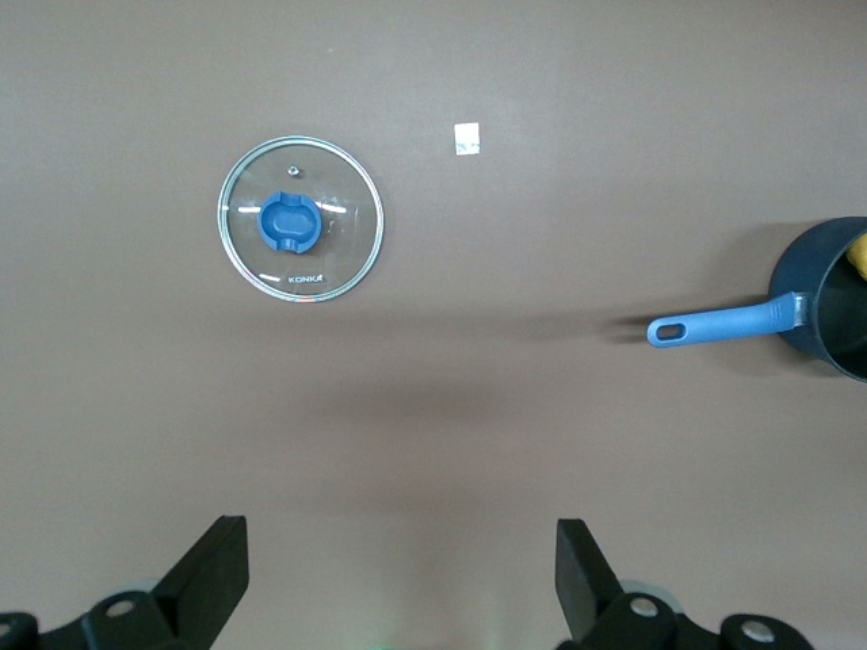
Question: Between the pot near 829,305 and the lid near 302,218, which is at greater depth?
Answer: pot

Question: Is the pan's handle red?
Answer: No, it's blue.

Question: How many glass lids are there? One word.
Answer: One

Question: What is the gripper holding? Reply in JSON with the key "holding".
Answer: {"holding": null}

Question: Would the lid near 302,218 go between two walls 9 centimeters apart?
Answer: no

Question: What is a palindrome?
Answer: A palindrome is a word or phrase that reads the same forwards and backwards.

